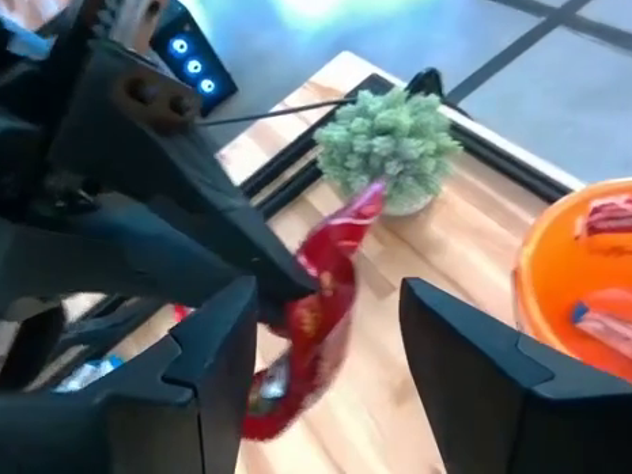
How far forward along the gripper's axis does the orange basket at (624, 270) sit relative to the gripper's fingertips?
around 25.5 cm
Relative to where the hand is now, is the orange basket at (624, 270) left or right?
right
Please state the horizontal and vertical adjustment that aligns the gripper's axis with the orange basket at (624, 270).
right: 28.0 cm and down: 11.8 cm
